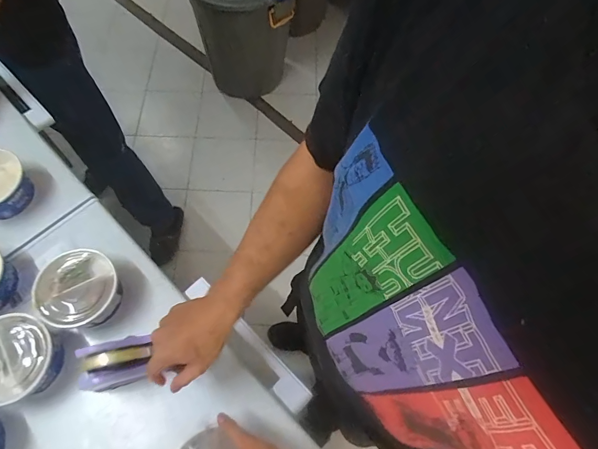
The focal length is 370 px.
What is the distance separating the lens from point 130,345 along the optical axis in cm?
52.6

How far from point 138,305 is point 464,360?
0.57 metres

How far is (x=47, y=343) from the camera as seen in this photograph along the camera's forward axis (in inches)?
20.91

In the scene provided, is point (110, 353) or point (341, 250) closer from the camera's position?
point (341, 250)

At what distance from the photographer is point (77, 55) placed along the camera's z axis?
1.03 metres

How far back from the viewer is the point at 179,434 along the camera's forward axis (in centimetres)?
55.9

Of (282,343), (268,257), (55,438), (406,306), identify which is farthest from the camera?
(282,343)

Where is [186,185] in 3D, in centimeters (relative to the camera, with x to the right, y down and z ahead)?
(-51.9, -17.4, 166.4)

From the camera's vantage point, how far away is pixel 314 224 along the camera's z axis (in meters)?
0.45

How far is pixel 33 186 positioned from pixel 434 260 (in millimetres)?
781

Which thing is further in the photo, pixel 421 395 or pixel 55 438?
pixel 55 438

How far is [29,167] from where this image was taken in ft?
2.37

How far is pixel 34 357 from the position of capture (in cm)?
51.7

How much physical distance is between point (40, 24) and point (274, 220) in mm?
903

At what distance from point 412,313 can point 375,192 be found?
0.09m

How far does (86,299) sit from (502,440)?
55.9 centimetres

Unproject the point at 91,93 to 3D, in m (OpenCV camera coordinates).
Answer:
(-0.655, -0.410, 1.127)

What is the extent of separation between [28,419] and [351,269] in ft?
1.83

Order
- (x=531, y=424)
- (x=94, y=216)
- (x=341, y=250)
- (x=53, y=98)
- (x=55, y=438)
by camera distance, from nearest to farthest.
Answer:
(x=531, y=424) < (x=341, y=250) < (x=55, y=438) < (x=94, y=216) < (x=53, y=98)

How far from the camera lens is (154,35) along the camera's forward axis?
79.06 inches

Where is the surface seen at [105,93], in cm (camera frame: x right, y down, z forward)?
(-94.4, -63.3, 174.3)

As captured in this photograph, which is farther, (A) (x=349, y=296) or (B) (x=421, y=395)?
(A) (x=349, y=296)

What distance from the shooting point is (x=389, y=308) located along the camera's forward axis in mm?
285
